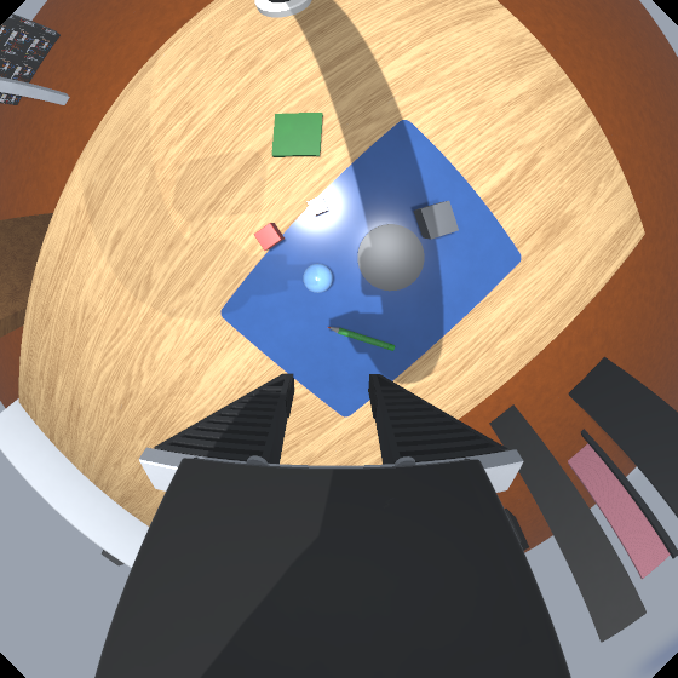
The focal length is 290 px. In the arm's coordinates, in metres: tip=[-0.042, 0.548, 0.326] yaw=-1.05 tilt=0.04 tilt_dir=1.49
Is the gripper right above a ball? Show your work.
Ball: at (317, 277)
Where the gripper would land: (339, 269)
Error right in the image ≈ -0.027 m
Error up in the image ≈ -0.005 m
Image right, in the arm's axes = (cos(yaw), sin(yaw)) = (cos(-1.05), sin(-1.05)) = (0.498, -0.867)
Image up, in the arm's axes = (-sin(yaw), cos(yaw)) = (0.867, 0.498)
Move = error right × image right + error up × image up = -0.027 × (0.498, -0.867) + (-0.005) × (0.867, 0.498) = (-0.018, 0.021) m
New position = tip + move = (-0.042, 0.548) + (-0.018, 0.021) = (-0.060, 0.569) m
Length of the move = √((-0.018)² + 0.021²) = 0.028 m
Lined up (within 0.02 m)? 0.028 ≥ 0.02, so no
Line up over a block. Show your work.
Block: at (317, 206)
Where the gripper would land: (339, 269)
Error right in the image ≈ -0.029 m
Error up in the image ≈ 0.088 m
Image right, in the arm's axes = (cos(yaw), sin(yaw)) = (cos(-1.05), sin(-1.05)) = (0.498, -0.867)
Image up, in the arm's axes = (-sin(yaw), cos(yaw)) = (0.867, 0.498)
Move = error right × image right + error up × image up = -0.029 × (0.498, -0.867) + 0.088 × (0.867, 0.498) = (0.062, 0.069) m
New position = tip + move = (-0.042, 0.548) + (0.062, 0.069) = (0.020, 0.617) m
Length of the move = √(0.062² + 0.069²) = 0.093 m
Already lined up (within 0.02 m)? 0.093 ≥ 0.02, so no
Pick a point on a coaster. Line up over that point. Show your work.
Coaster: at (390, 257)
Where the gripper would land: (339, 269)
Error right in the image ≈ 0.071 m
Error up in the image ≈ 0.021 m
Image right, in the arm's axes = (cos(yaw), sin(yaw)) = (cos(-1.05), sin(-1.05)) = (0.498, -0.867)
Image up, in the arm's axes = (-sin(yaw), cos(yaw)) = (0.867, 0.498)
Move = error right × image right + error up × image up = 0.071 × (0.498, -0.867) + 0.021 × (0.867, 0.498) = (0.054, -0.051) m
New position = tip + move = (-0.042, 0.548) + (0.054, -0.051) = (0.012, 0.497) m
Length of the move = √(0.054² + (-0.051)²) = 0.074 m
Already lined up (within 0.02 m)? 0.074 ≥ 0.02, so no
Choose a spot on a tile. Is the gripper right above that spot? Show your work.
Tile: at (297, 134)
Where the gripper would land: (339, 269)
Error right in the image ≈ -0.060 m
Error up in the image ≈ 0.193 m
Image right, in the arm's axes = (cos(yaw), sin(yaw)) = (cos(-1.05), sin(-1.05)) = (0.498, -0.867)
Image up, in the arm's axes = (-sin(yaw), cos(yaw)) = (0.867, 0.498)
Move = error right × image right + error up × image up = -0.060 × (0.498, -0.867) + 0.193 × (0.867, 0.498) = (0.137, 0.148) m
New position = tip + move = (-0.042, 0.548) + (0.137, 0.148) = (0.095, 0.696) m
Length of the move = √(0.137² + 0.148²) = 0.202 m
Lined up (within 0.02 m)? 0.202 ≥ 0.02, so no
